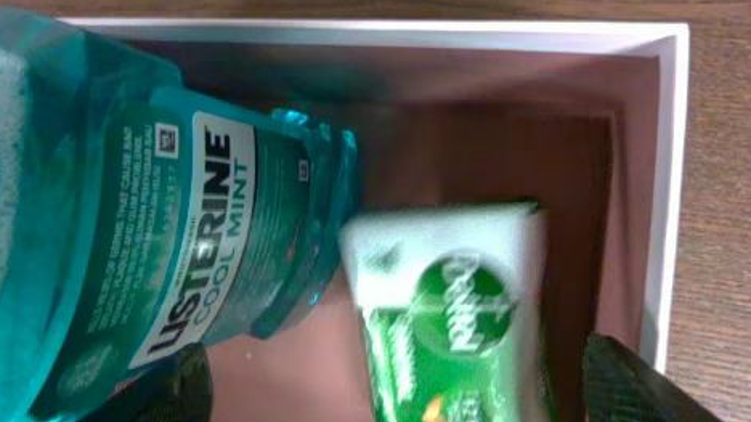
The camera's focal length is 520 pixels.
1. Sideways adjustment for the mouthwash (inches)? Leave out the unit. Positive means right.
-1.7
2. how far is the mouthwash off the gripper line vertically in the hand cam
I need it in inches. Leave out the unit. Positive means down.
-1.2
